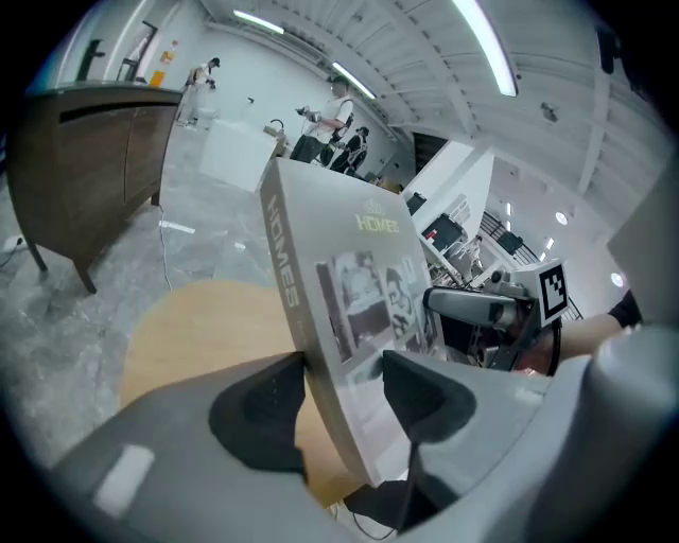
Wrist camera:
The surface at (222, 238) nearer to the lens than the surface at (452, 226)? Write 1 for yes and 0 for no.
1
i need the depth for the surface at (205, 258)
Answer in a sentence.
The depth is 0.768 m.
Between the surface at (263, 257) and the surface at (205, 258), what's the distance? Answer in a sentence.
It's about 0.396 m.
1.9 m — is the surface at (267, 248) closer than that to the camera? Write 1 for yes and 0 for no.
1
